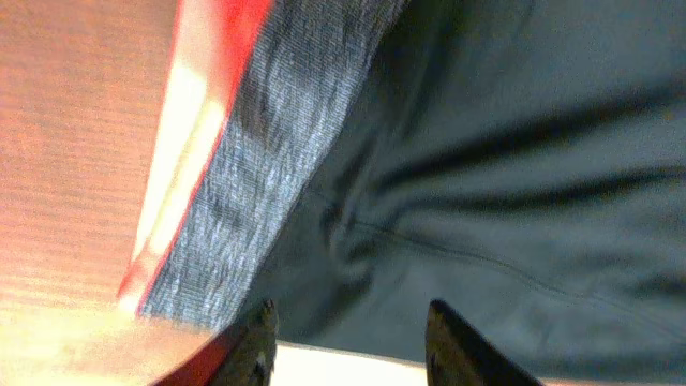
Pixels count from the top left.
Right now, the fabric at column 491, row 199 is 9.3 cm from the gripper tips.
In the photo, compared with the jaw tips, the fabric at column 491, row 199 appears higher.
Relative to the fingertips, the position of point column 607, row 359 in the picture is lower.
